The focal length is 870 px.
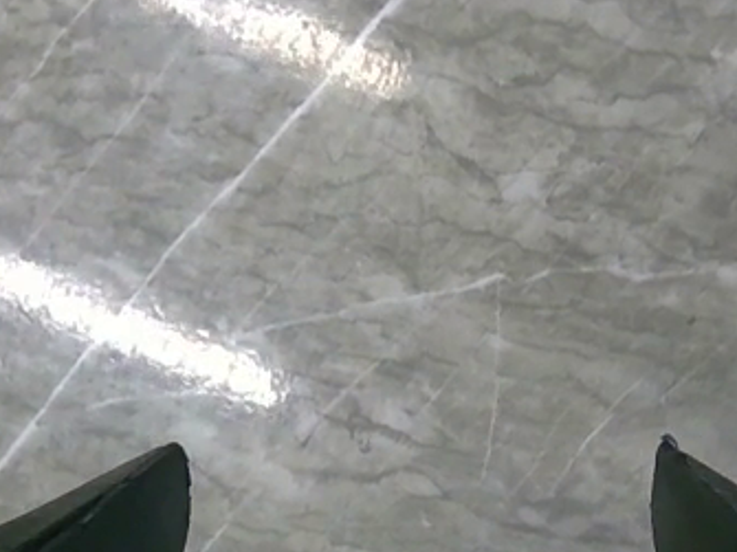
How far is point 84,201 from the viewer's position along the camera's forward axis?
30.4cm

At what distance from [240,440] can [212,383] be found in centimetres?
2.2

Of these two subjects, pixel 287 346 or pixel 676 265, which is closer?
pixel 676 265

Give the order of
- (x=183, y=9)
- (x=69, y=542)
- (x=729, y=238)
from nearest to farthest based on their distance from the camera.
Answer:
(x=69, y=542) → (x=729, y=238) → (x=183, y=9)

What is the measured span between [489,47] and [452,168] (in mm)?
39

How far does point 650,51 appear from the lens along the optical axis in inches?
10.50

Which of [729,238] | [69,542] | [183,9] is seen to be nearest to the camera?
[69,542]

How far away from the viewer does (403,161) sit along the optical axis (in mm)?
283

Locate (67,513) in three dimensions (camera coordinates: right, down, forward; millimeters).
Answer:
(-39, 31, 113)

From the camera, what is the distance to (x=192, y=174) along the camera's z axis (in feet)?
0.97

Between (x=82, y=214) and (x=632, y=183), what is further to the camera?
(x=82, y=214)

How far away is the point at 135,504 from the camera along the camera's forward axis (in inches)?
4.99

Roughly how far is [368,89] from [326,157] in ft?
0.08

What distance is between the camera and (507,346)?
0.919 ft

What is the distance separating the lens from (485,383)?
0.926 feet

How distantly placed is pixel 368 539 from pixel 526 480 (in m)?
0.06

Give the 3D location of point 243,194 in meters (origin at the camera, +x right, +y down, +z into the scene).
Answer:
(-0.041, -0.026, 0.294)

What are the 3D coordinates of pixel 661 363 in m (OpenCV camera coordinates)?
(0.094, 0.028, 0.271)

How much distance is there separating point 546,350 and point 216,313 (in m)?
0.11

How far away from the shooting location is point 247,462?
299mm

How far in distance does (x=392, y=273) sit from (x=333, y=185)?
34 mm

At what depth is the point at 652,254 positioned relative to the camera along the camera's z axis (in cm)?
27.0

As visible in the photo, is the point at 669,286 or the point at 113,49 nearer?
the point at 669,286
